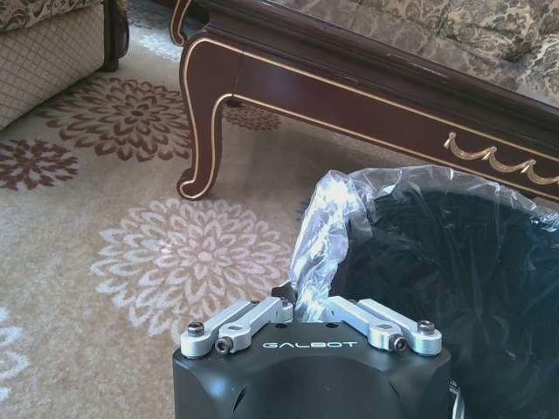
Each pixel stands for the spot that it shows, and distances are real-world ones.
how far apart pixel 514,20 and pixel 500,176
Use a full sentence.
The vector from pixel 514,20 to pixel 500,176 has a length of 1.705 metres.
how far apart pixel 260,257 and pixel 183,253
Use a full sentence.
The vector from pixel 260,257 to pixel 183,253 has a length of 0.180 metres.
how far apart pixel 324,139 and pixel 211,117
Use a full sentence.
The vector from pixel 324,139 to pixel 211,117 has a length of 0.788 metres.
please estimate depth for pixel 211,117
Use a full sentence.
The distance between the lens and pixel 211,117 is 0.773 metres.
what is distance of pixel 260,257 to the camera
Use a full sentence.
In camera coordinates, pixel 260,257 has a depth of 0.829 metres.
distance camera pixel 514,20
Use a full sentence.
The range from the camera to pixel 514,20 is 1.945 metres.
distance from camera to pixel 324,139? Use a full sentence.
Pixel 324,139 appears at a camera distance of 1.474 metres.
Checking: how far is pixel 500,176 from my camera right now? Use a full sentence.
The picture puts pixel 500,176 at a depth of 0.831 metres.
